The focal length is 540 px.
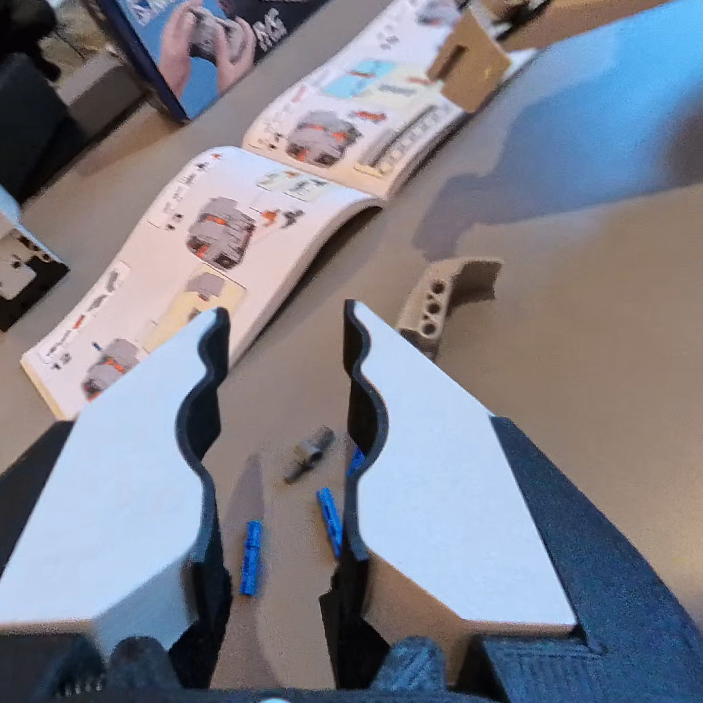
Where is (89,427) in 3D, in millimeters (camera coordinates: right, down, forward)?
(-46, 13, 88)

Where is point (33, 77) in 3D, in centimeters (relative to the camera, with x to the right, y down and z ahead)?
(-27.1, -23.2, 42.9)

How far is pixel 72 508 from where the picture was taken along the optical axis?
0.073 meters

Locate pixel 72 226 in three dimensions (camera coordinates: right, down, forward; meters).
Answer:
(-0.195, -0.087, 0.354)

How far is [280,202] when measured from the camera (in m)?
0.260

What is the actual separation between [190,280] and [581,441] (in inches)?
7.32

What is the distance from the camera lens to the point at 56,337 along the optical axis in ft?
0.942

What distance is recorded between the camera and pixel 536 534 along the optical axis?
3.01 inches

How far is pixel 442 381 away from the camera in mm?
106

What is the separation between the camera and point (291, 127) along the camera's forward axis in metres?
0.312

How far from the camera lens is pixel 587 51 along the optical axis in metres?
0.276

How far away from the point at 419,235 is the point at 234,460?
12.6 cm

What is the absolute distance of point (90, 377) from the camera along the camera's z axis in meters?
0.259

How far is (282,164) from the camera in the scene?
29.8 cm
